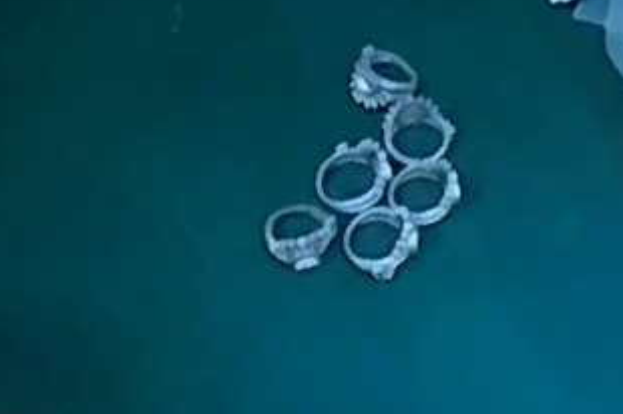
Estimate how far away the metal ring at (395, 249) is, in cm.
35.2
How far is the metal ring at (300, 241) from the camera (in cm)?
35.4
